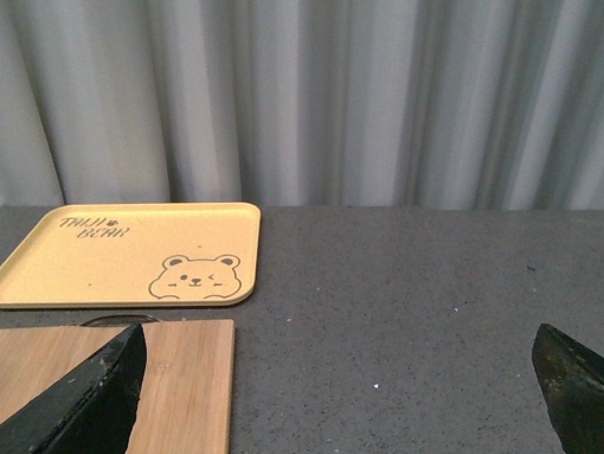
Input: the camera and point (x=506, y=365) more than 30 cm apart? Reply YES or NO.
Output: YES
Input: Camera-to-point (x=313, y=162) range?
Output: 71.7 cm
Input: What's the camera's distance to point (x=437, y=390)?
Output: 42.1 cm
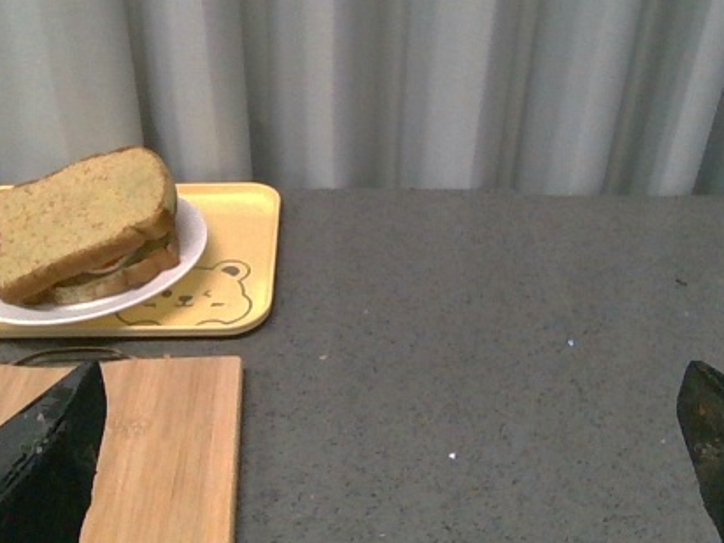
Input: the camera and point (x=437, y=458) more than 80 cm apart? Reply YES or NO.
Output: NO
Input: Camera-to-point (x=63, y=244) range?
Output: 50.4 cm
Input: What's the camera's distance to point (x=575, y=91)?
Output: 68.5 cm
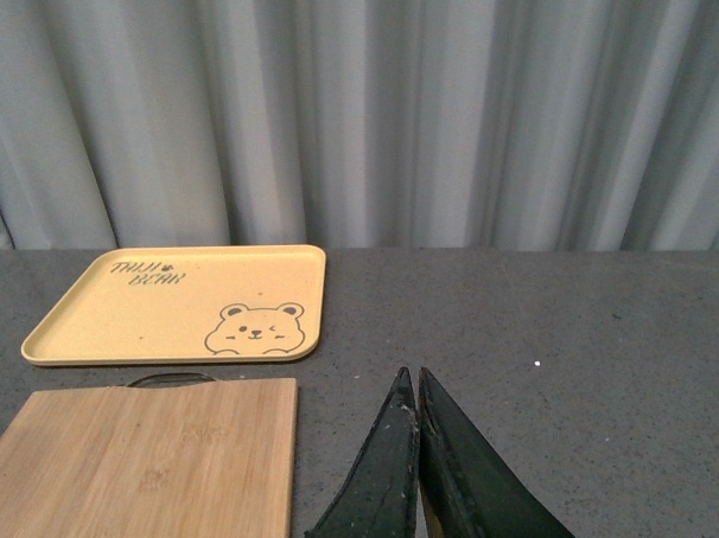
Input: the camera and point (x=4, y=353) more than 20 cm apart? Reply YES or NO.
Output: YES
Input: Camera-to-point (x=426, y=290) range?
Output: 59.5 cm
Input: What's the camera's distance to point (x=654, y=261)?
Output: 65.0 cm
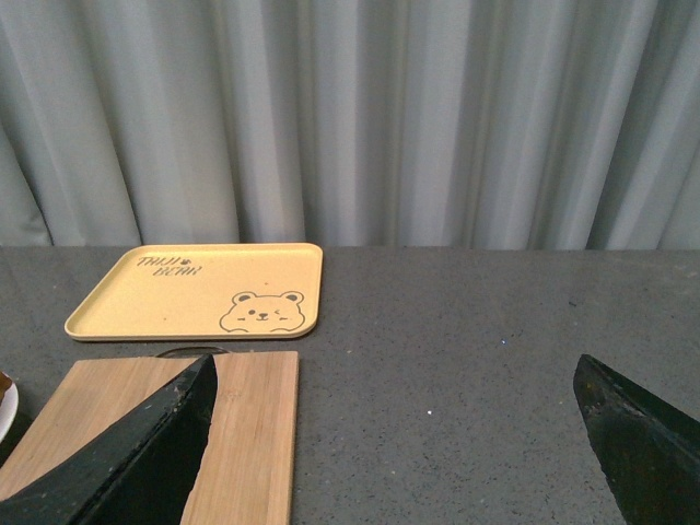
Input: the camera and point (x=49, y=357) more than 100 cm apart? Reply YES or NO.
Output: NO
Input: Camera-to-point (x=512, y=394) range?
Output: 44.4 cm
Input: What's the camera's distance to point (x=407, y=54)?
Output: 61.1 cm
